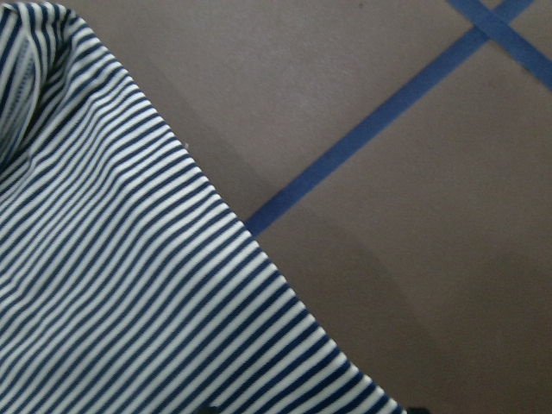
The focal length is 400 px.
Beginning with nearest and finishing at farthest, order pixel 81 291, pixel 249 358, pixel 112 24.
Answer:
pixel 249 358 < pixel 81 291 < pixel 112 24

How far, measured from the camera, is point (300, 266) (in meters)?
0.187

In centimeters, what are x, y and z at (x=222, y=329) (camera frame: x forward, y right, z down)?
(15.8, -2.2, 4.9)

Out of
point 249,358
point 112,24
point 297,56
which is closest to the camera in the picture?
point 249,358

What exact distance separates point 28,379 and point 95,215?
0.254 feet

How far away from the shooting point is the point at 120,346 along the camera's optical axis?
0.169 metres

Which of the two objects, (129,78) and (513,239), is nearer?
(513,239)

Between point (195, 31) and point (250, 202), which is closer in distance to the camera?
point (250, 202)

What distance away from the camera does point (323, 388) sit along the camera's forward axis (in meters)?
0.151

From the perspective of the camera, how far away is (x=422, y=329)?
0.562ft

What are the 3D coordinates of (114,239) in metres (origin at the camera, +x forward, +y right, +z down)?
(0.178, -0.073, 0.015)

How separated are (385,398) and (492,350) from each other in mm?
52

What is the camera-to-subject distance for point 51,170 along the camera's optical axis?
0.645ft

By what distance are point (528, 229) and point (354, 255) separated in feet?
0.240

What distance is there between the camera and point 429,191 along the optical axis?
0.180m

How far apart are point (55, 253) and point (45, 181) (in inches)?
1.46

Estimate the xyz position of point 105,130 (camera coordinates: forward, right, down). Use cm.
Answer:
(18.9, -8.1, -3.6)

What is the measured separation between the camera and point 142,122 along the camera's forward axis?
0.614 feet

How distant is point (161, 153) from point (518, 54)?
0.169 meters

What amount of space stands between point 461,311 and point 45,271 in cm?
18.8

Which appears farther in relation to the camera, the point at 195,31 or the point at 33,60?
the point at 195,31

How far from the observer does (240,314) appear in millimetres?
157

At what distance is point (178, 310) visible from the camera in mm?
163
